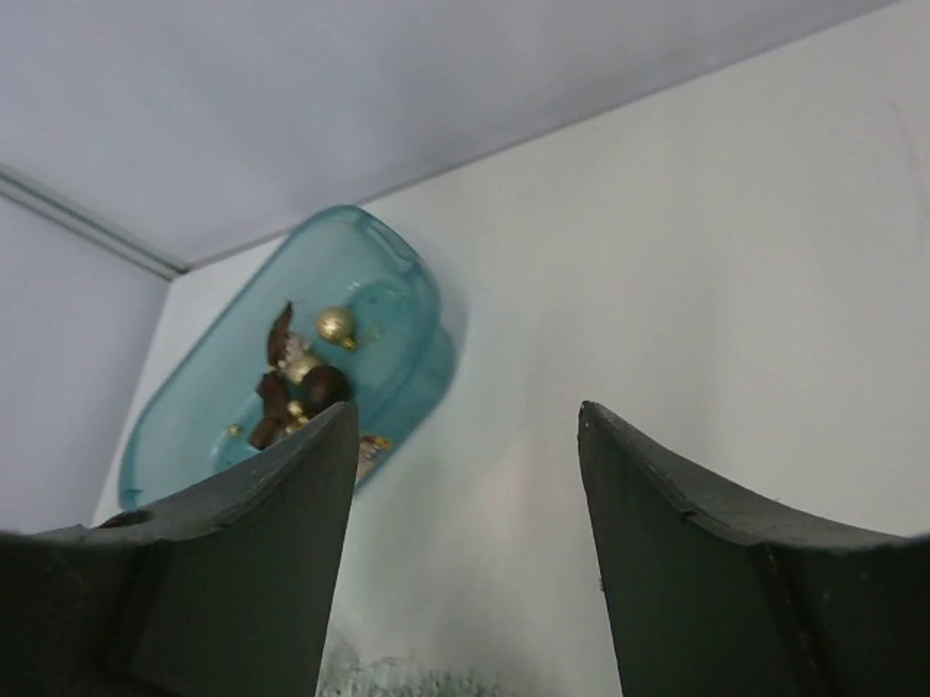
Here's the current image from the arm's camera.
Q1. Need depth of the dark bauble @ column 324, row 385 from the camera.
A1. It's roughly 51.3 centimeters from the lens.

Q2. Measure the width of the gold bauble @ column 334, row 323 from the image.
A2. 3.7 centimeters

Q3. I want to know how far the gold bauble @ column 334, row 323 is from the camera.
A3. The gold bauble @ column 334, row 323 sits about 55.5 centimeters away.

